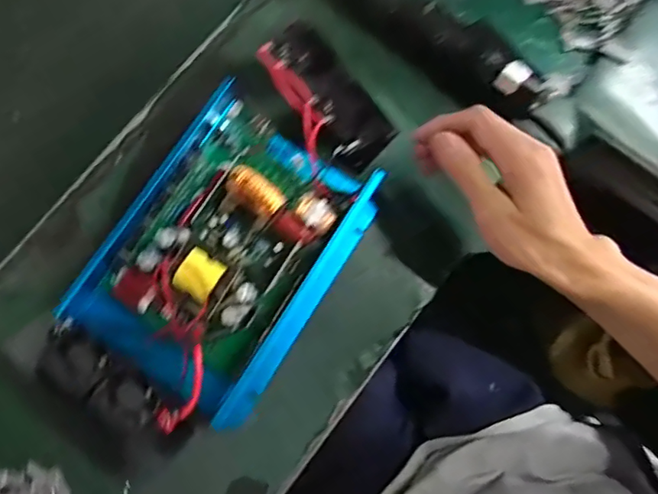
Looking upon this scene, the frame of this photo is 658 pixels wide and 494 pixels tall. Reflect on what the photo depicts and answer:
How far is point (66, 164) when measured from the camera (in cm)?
53.4

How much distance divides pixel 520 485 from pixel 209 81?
42.5 centimetres

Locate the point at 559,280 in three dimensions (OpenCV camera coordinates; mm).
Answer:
(150, 23, 385)

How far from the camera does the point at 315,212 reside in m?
0.385

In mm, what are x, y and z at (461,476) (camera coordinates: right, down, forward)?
(105, 192, 457)

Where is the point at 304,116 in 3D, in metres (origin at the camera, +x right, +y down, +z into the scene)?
(-0.022, -0.097, 0.386)

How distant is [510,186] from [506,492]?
245 millimetres

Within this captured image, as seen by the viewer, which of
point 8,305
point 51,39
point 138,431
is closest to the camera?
point 138,431

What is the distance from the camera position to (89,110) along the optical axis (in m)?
0.537

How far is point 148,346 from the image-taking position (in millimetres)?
365

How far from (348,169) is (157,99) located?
177mm

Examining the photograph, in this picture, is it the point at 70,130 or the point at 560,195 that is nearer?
the point at 560,195

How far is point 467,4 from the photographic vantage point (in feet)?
1.600

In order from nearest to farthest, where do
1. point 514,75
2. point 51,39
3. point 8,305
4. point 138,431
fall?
1. point 138,431
2. point 8,305
3. point 514,75
4. point 51,39

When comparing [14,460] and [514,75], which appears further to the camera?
[514,75]

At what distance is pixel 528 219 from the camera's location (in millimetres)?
370

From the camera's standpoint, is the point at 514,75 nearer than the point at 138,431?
No

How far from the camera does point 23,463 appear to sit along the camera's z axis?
34.3 cm

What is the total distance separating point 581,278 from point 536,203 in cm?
6.0

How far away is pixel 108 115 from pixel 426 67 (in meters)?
0.340

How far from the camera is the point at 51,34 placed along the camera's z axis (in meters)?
0.509

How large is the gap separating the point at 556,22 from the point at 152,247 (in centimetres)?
41.5

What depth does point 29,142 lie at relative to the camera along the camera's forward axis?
512 mm
